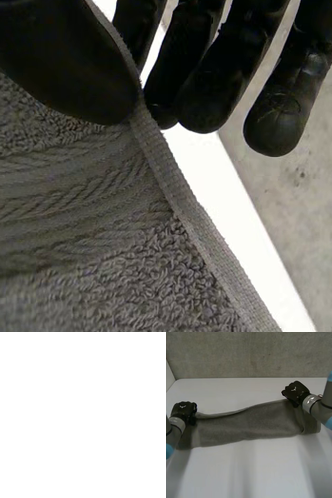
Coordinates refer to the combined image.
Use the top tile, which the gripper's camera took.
the spot at pixel (229, 162) distance from viewpoint (cm) = 54.6
camera depth of the spot at pixel (309, 266) (cm) = 52.1
the spot at pixel (310, 218) camera depth (cm) = 51.9
3D distance between the spot at pixel (229, 162) and the spot at pixel (329, 207) (cm) = 14.6
